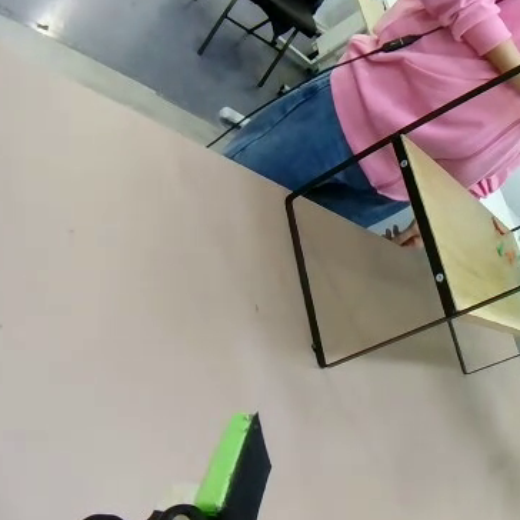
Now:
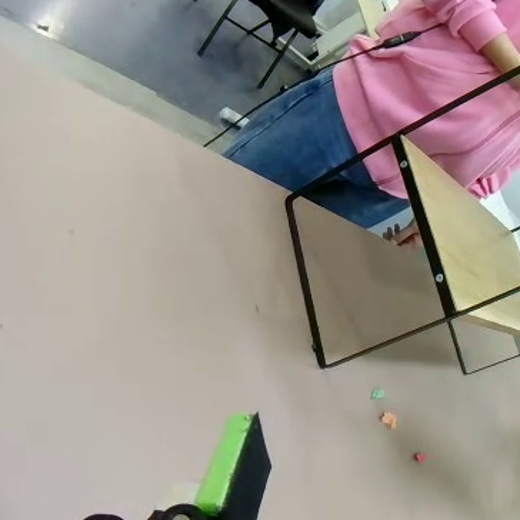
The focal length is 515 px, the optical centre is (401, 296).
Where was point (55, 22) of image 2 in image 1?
[54, 21]
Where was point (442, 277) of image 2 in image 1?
[442, 277]
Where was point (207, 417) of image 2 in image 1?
[207, 417]
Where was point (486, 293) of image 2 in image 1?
[486, 293]
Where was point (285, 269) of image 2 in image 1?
[284, 268]
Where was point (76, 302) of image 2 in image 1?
[75, 301]
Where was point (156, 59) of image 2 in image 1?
[156, 58]
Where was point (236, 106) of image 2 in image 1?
[237, 105]
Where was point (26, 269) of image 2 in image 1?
[25, 268]
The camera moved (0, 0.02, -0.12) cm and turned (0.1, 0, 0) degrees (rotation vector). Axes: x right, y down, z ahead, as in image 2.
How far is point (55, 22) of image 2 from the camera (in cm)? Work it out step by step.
In image 1: (54, 21)
Lens distortion: too large to triangulate
Depth by eye ≈ 104.8 cm
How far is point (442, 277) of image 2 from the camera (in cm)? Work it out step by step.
In image 1: (442, 277)
Lens distortion: small
Corrected for the turn = (442, 277) rotated by (-0.1, 0, 0) degrees = (442, 278)
Parallax in y = 278 - 277 = 1 px, too small to triangulate
Depth by eye ≈ 47.4 cm
